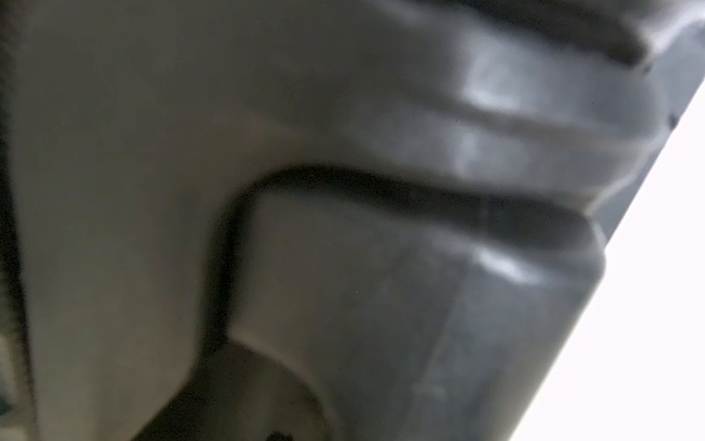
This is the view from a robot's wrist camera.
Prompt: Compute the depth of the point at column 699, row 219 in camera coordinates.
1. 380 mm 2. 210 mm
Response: 2.

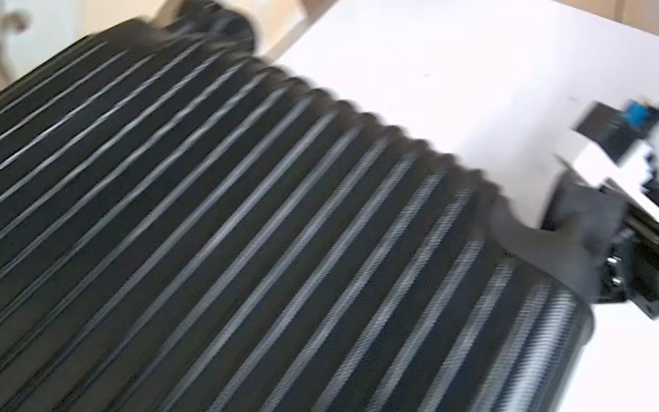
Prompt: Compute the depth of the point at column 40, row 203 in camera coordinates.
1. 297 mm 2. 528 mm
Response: 1.

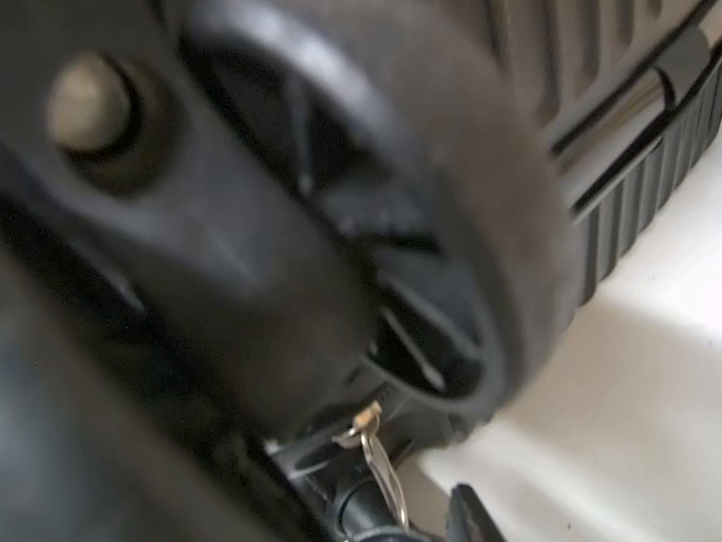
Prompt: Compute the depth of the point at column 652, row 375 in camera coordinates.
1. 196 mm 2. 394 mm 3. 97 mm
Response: 1.

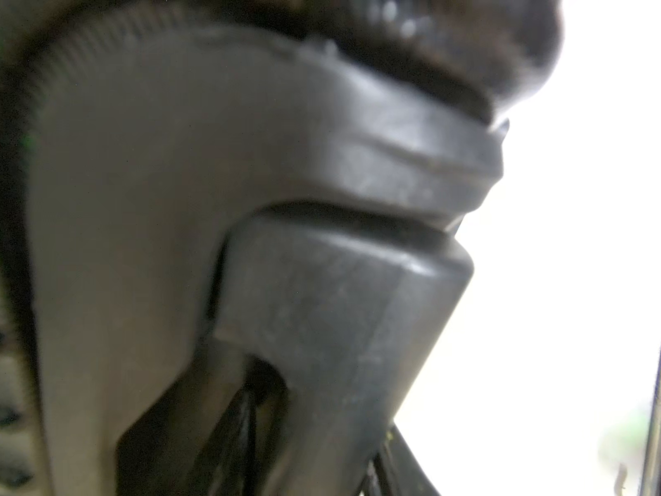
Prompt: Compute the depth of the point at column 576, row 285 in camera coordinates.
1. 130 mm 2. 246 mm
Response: 2.

